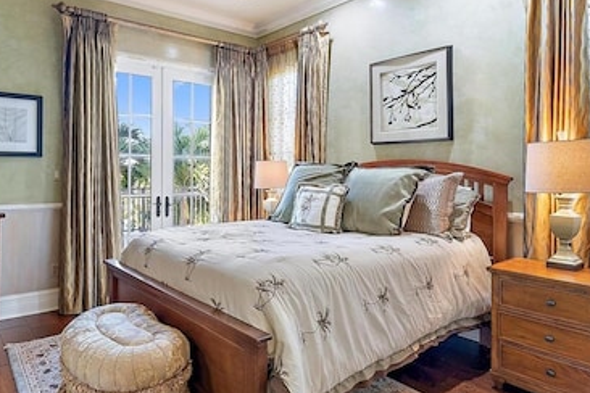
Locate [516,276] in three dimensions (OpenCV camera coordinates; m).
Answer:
(1.18, 0.43, 2.45)

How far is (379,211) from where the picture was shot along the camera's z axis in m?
2.86

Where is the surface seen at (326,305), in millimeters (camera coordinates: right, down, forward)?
(125, 466, 1884)

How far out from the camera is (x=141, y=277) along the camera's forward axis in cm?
233

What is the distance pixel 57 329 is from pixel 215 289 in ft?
7.04

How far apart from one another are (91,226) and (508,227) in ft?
10.8

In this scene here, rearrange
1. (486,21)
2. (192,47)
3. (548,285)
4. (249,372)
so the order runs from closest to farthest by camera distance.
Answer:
1. (249,372)
2. (548,285)
3. (486,21)
4. (192,47)

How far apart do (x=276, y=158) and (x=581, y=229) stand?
298cm

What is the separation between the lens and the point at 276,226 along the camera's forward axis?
3.18 metres

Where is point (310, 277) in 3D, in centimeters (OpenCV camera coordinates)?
(6, 35, 189)

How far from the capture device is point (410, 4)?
3587 mm

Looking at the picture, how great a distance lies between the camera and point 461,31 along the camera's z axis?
3269 millimetres

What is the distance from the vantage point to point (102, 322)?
1.93 metres

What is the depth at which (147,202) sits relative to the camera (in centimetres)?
434

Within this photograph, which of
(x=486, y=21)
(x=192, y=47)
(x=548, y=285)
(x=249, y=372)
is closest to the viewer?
(x=249, y=372)

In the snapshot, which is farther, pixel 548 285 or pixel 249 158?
pixel 249 158

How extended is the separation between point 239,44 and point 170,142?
1.45m

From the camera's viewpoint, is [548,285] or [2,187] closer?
[548,285]

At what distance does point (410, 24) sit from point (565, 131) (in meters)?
1.51

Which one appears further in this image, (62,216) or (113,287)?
(62,216)

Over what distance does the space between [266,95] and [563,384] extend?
12.3 feet

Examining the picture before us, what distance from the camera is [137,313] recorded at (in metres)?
2.09

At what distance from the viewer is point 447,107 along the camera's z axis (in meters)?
3.34
